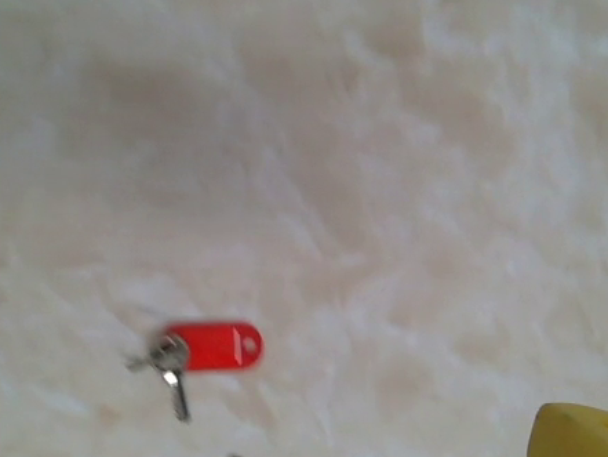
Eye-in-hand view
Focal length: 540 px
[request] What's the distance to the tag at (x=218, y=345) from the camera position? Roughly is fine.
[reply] 25 centimetres, roughly.
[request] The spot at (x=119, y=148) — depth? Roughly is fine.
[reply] Around 26 centimetres.
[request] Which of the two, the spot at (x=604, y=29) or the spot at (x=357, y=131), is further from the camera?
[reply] The more distant is the spot at (x=604, y=29).
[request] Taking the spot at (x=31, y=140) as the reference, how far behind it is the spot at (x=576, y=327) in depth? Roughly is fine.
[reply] Approximately 5 centimetres.
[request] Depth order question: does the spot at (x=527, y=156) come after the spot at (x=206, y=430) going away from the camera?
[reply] Yes
